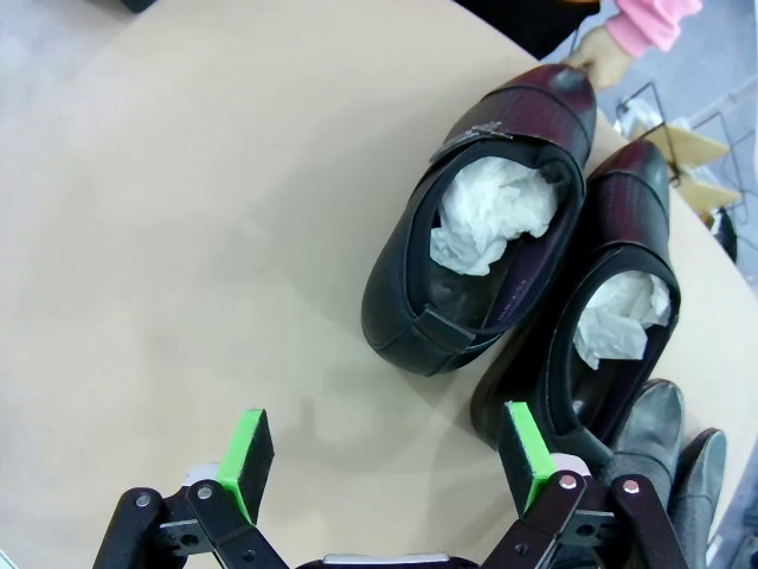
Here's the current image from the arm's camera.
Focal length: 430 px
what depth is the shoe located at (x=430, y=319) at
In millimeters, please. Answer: ~184 mm
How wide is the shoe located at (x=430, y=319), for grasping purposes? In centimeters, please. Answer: ~8.3 cm
